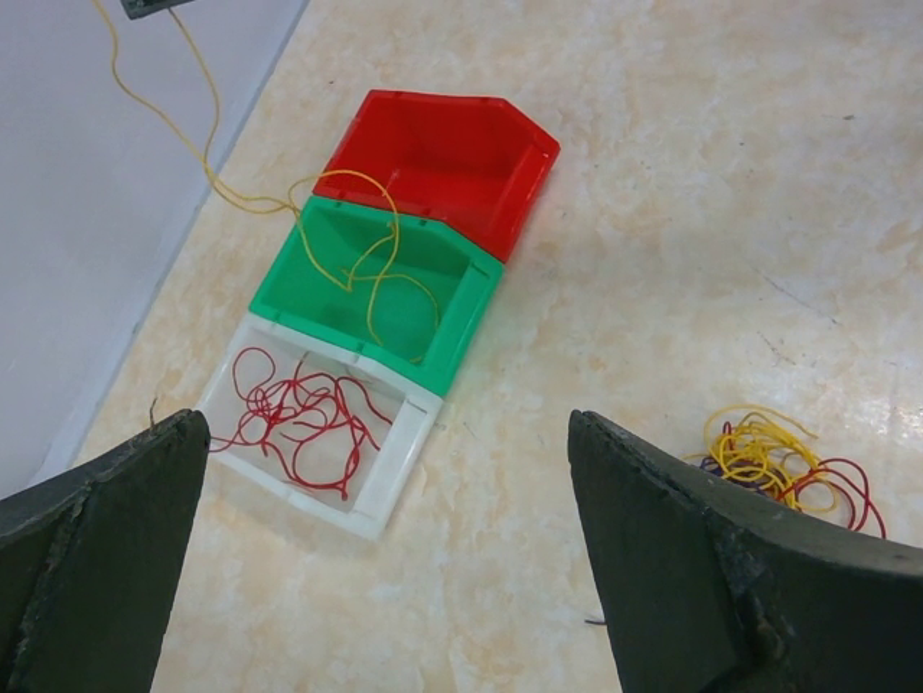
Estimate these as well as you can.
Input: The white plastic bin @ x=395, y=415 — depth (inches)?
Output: 20.6
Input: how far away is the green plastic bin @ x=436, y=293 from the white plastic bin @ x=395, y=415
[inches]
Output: 4.5
